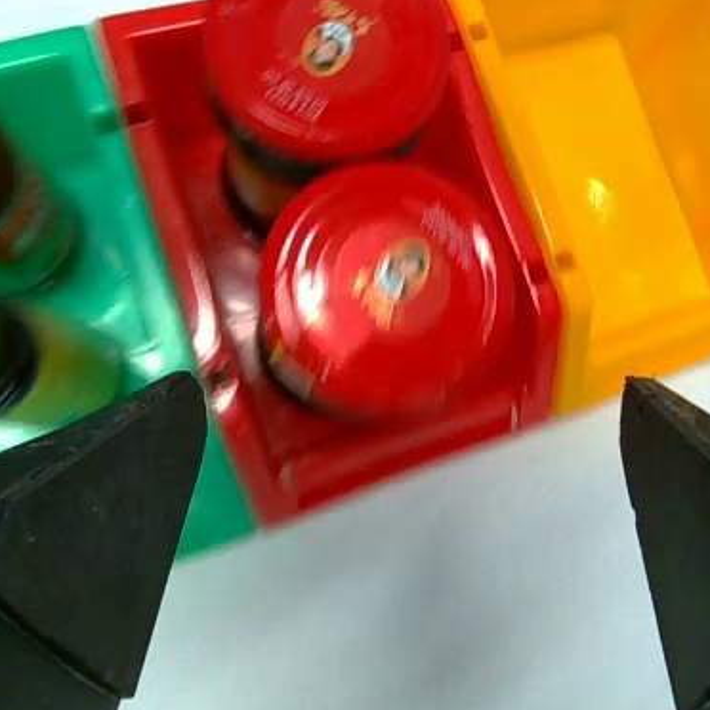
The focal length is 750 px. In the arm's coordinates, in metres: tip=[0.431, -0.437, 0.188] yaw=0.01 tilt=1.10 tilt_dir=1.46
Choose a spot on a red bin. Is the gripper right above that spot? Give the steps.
Red bin: at (300, 474)
Where the gripper would land: (380, 403)
Gap right in the image ≈ -0.013 m
Gap up in the image ≈ -0.019 m
Image right, in the arm's axes = (cos(yaw), sin(yaw)) = (cos(0.01), sin(0.01)) = (1.000, 0.010)
Image up, in the arm's axes = (-sin(yaw), cos(yaw)) = (-0.010, 1.000)
Move = gap right * image right + gap up * image up = -0.013 * (1.000, 0.010) + (-0.019) * (-0.010, 1.000) = (-0.013, -0.019) m
Goal = tip + move = (0.431, -0.437) + (-0.013, -0.019) = (0.418, -0.456) m
Length of the move = sqrt((-0.013)^2 + (-0.019)^2) = 0.023 m
Lined up (within 0.02 m)? 0.023 >= 0.02, so no
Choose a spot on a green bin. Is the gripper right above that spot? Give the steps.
Green bin: at (128, 250)
Where the gripper would land: (380, 403)
Gap right in the image ≈ -0.072 m
Gap up in the image ≈ 0.050 m
Image right, in the arm's axes = (cos(yaw), sin(yaw)) = (cos(0.01), sin(0.01)) = (1.000, 0.010)
Image up, in the arm's axes = (-sin(yaw), cos(yaw)) = (-0.010, 1.000)
Move = gap right * image right + gap up * image up = -0.072 * (1.000, 0.010) + 0.050 * (-0.010, 1.000) = (-0.072, 0.049) m
Goal = tip + move = (0.431, -0.437) + (-0.072, 0.049) = (0.359, -0.388) m
Length of the move = sqrt((-0.072)^2 + 0.049^2) = 0.087 m
Lined up (within 0.02 m)? 0.087 >= 0.02, so no
